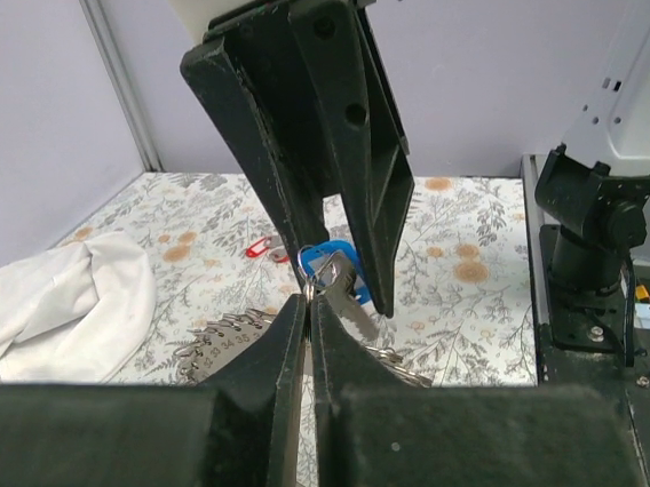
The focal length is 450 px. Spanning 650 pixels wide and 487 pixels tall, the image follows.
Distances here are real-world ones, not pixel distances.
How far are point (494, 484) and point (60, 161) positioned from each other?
87.1cm

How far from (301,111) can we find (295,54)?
26mm

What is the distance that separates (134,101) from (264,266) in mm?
520

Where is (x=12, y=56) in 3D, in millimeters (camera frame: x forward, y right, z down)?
(660, -474, -284)

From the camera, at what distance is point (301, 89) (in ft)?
0.61

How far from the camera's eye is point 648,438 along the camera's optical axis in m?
0.34

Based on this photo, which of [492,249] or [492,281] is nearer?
[492,281]

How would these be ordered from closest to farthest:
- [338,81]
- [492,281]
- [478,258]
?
[338,81], [492,281], [478,258]

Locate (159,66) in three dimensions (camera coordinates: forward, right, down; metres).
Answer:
(0.826, -0.310, -0.331)

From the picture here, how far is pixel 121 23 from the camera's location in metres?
0.79

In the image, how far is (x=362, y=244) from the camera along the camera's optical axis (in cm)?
17.5

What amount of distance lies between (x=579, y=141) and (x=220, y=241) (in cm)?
46.7

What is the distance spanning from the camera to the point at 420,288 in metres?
0.51

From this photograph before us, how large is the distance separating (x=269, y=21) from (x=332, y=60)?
0.101 feet

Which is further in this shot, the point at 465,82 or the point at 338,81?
the point at 465,82

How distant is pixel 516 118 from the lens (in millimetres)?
711

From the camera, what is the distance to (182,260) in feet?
2.06

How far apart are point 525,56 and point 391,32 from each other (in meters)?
0.20

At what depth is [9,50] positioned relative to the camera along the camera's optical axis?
2.153 feet

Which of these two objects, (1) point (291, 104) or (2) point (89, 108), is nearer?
(1) point (291, 104)

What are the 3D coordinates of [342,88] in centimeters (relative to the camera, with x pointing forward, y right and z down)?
(16.0, 0.6, -5.6)

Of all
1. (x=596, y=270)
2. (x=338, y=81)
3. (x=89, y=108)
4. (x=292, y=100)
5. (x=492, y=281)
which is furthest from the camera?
(x=89, y=108)

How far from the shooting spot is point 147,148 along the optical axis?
0.93 m
